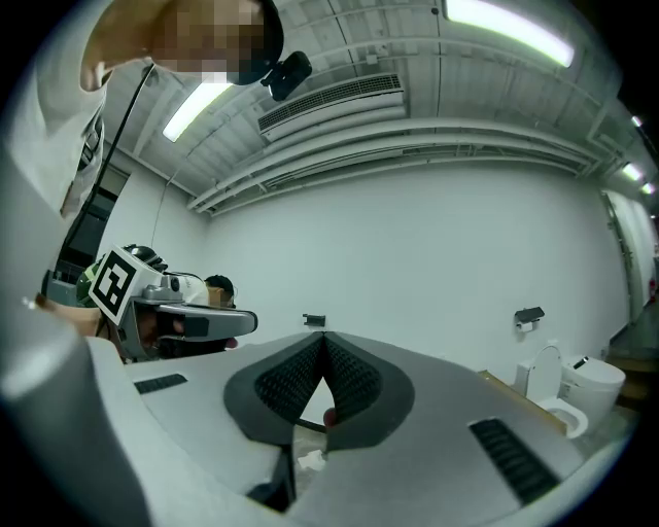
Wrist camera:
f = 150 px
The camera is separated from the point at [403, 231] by 120 cm.
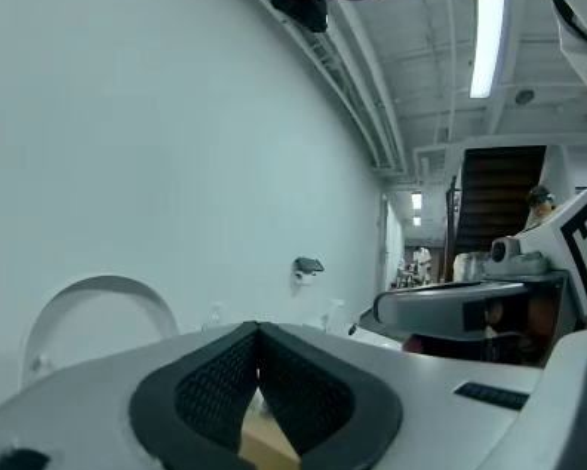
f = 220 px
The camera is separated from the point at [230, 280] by 94 cm.
